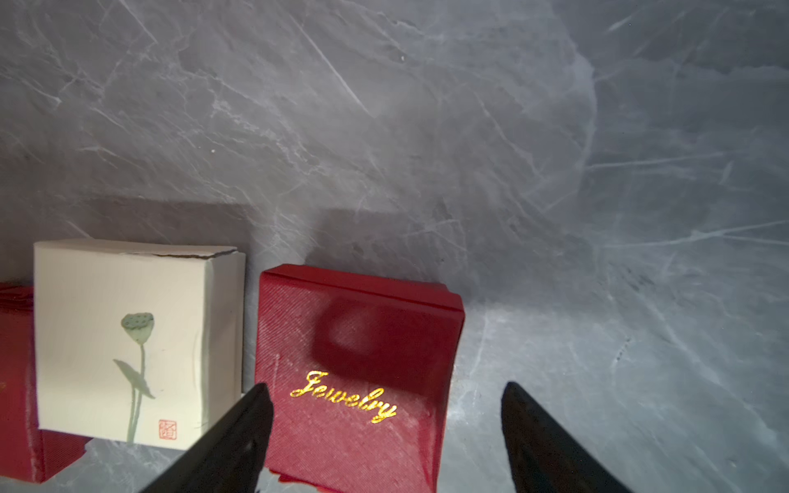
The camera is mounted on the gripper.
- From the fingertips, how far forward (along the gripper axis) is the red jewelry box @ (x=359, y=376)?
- 15mm
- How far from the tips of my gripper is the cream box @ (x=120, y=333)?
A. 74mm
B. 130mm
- B
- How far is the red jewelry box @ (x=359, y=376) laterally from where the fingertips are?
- 12mm left
